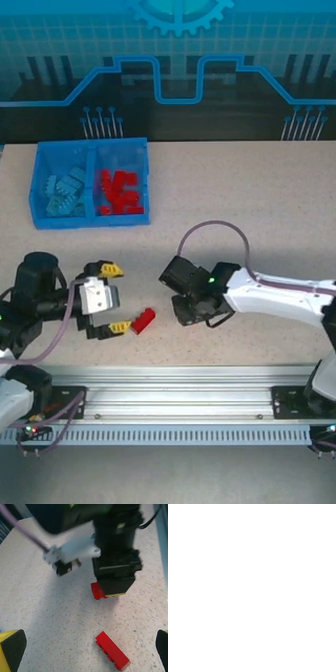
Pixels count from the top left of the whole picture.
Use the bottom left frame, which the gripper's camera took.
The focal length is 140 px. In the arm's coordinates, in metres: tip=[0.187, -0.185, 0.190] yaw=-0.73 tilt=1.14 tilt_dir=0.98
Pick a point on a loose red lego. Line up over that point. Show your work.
Loose red lego: pixel (113, 650)
Spot straight below the gripper: (120, 666)
Error right in the picture ≈ -0.009 m
Error up in the picture ≈ 0.023 m
Picture right, in the arm's axes = (cos(yaw), sin(yaw)) = (cos(-0.73), sin(-0.73)) = (0.745, -0.667)
Picture up, in the arm's axes = (-sin(yaw), cos(yaw)) = (0.667, 0.745)
Move = error right × picture right + error up × picture up = -0.009 × (0.745, -0.667) + 0.023 × (0.667, 0.745) = (0.009, 0.023) m
New position = tip + move = (0.187, -0.185) + (0.009, 0.023) = (0.196, -0.162) m
Distance to move = √(0.009² + 0.023²) = 0.025 m
Lined up already (within 0.02 m)? 0.025 ≥ 0.02, so no
